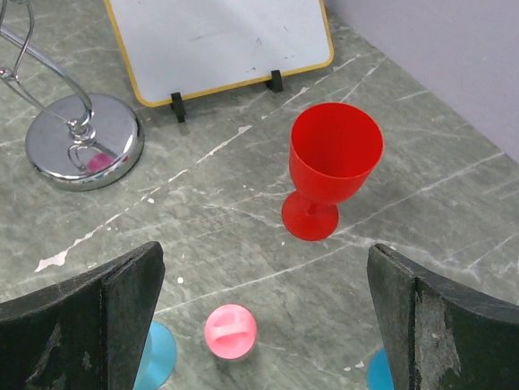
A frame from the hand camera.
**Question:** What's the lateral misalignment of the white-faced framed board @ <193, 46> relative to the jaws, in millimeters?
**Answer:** Probably 115 millimeters left.

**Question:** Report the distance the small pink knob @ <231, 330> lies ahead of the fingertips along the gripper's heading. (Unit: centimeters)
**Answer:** 1.7 centimeters forward.

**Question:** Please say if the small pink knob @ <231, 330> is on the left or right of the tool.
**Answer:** left

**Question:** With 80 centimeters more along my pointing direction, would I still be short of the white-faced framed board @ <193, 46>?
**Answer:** Nope.

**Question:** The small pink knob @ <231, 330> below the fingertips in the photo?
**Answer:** Yep.

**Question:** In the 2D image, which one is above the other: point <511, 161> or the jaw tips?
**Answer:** In the 2D image, point <511, 161> is above the jaw tips.

